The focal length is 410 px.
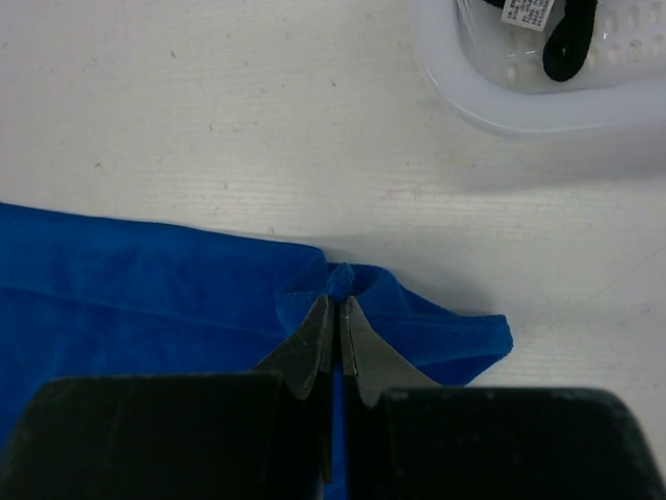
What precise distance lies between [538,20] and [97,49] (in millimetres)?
267

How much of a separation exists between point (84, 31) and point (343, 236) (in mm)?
222

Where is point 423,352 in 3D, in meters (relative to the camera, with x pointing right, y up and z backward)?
(0.039, -0.046, -0.197)

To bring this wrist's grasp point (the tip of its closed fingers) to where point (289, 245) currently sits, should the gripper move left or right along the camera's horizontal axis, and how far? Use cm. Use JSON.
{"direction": "left", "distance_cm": 2.9}

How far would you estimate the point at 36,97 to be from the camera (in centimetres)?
28.0

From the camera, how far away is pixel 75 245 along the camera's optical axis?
272mm

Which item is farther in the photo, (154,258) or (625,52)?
(154,258)

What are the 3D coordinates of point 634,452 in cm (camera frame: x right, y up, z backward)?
(2.2, -1.5, -3.0)

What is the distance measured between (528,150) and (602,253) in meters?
0.07

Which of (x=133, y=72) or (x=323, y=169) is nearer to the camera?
(x=323, y=169)

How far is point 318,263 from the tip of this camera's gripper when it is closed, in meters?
0.09

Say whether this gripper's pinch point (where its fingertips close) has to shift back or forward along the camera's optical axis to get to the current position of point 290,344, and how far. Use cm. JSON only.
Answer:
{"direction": "back", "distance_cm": 5.2}

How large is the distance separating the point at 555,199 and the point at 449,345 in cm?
9.6

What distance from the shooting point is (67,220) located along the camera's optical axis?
278 millimetres

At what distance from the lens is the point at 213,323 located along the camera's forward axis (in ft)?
0.84

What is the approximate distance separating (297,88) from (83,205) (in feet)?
0.55

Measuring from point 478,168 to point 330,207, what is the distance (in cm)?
8.5

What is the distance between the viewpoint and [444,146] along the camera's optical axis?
225mm

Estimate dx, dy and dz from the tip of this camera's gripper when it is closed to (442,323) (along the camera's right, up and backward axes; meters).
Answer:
(0.051, -0.015, -0.052)

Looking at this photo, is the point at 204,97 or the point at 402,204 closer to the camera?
the point at 402,204

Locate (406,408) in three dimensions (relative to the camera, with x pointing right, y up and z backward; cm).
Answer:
(0.5, -1.2, -3.2)

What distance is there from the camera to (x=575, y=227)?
0.21 metres

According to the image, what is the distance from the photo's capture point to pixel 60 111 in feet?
0.91

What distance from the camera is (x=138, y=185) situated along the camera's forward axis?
10.52 inches

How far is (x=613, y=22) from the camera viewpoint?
201 millimetres
